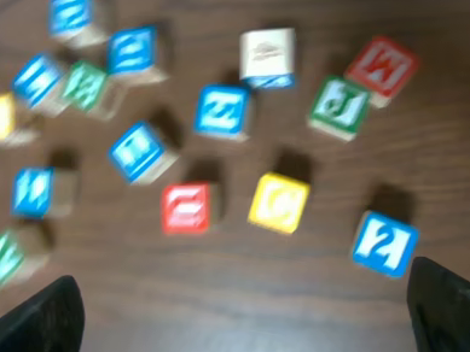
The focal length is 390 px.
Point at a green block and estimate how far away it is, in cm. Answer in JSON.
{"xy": [87, 78], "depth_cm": 28.3}
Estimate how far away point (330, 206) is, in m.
0.266
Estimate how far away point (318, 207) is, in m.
0.268
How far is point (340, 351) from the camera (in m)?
0.256
